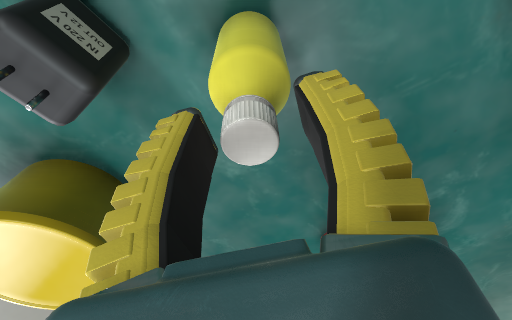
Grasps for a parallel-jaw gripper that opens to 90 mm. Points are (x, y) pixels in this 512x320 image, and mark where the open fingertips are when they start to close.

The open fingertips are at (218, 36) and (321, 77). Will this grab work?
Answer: No

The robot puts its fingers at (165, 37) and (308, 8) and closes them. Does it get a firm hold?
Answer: No

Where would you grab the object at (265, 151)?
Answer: [[201, 97], [298, 98]]

